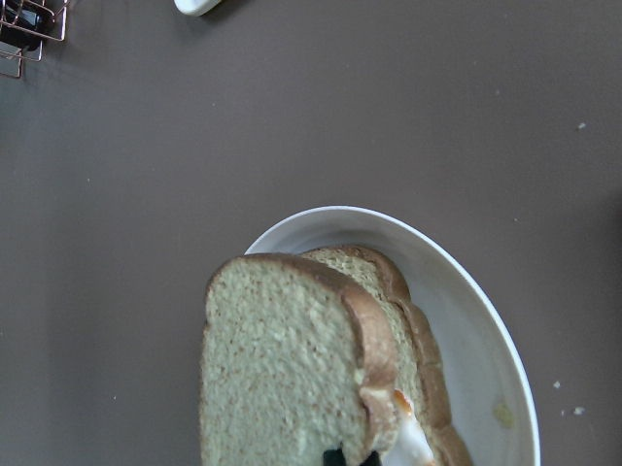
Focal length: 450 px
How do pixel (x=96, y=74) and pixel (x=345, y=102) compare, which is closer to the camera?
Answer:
pixel (x=345, y=102)
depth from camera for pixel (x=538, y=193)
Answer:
about 19.5 cm
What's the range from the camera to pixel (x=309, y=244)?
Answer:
about 26.4 cm
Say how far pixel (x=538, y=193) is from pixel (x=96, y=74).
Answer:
about 48.0 cm
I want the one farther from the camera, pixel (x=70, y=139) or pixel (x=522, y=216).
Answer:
pixel (x=70, y=139)
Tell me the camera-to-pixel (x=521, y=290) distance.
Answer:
about 19.7 cm
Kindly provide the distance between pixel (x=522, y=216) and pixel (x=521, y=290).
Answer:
about 3.3 cm
